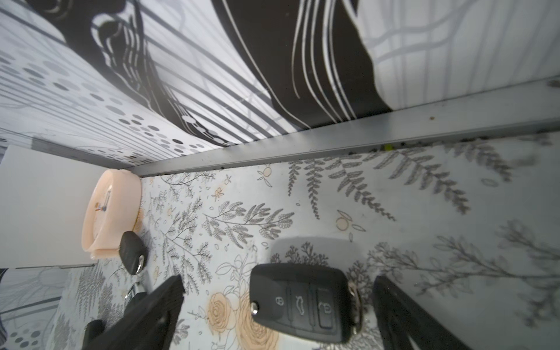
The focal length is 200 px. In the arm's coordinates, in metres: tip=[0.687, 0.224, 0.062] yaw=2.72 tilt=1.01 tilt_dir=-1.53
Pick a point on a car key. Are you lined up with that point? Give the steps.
Car key: pixel (302, 305)
Spot straight below the gripper: (299, 283)
Offset right in the picture ≈ 0.000 m
Offset up in the picture ≈ -0.010 m
Picture right, in the arm's axes = (cos(yaw), sin(yaw)) = (cos(2.72), sin(2.72)) = (-0.912, 0.409)
Picture up, in the arm's axes = (-sin(yaw), cos(yaw)) = (-0.409, -0.912)
Move = offset right · picture right + offset up · picture up = 0.000 · (-0.912, 0.409) + (-0.010) · (-0.409, -0.912) = (0.004, 0.009) m
Goal = tip + move = (0.687, 0.224) + (0.004, 0.009) = (0.691, 0.233) m
Length of the move = √(0.004² + 0.009²) = 0.010 m
Lined up (within 0.02 m)? 0.010 < 0.02, so yes
